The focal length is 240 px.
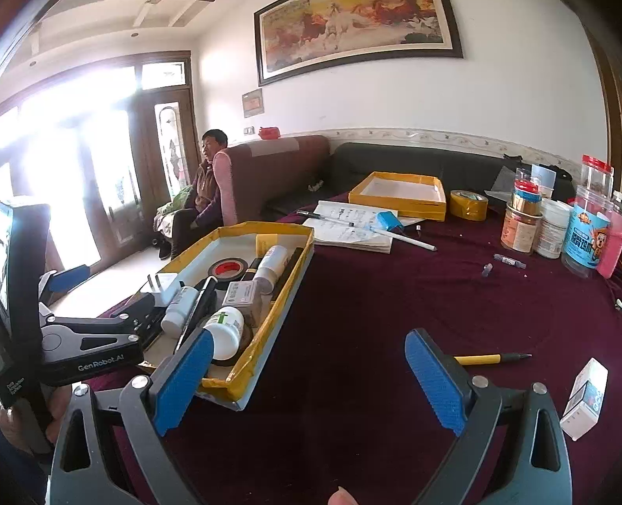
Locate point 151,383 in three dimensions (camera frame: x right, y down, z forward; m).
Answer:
(-0.055, 0.045, 0.061)

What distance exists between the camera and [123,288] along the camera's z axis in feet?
5.700

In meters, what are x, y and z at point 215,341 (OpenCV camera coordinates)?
(-0.077, 0.071, 0.174)

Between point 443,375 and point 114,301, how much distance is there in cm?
235.2

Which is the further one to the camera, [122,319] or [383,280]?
[383,280]

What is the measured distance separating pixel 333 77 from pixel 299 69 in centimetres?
36.4

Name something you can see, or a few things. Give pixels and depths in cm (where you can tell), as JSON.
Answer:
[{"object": "yellow tape roll", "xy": [468, 205], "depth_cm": 48.7}, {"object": "small white box", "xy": [584, 397]}, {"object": "notebook", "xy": [351, 232], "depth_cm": 45.5}, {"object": "empty yellow tray", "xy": [398, 195]}, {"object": "yellow-rimmed tray", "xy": [292, 282], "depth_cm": 25.8}, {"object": "person", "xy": [205, 193], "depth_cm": 154.4}]

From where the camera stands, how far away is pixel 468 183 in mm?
1208

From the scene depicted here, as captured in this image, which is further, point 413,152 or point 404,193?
point 413,152

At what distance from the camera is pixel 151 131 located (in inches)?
91.84

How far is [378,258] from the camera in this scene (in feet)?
1.224

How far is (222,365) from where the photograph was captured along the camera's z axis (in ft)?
0.667

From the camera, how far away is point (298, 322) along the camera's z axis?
0.864ft

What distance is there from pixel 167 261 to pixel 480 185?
2697mm

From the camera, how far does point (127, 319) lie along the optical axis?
13.2cm

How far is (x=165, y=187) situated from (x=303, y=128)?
78.88 inches

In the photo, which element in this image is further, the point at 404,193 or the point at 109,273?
the point at 109,273

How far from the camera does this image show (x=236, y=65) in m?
2.078
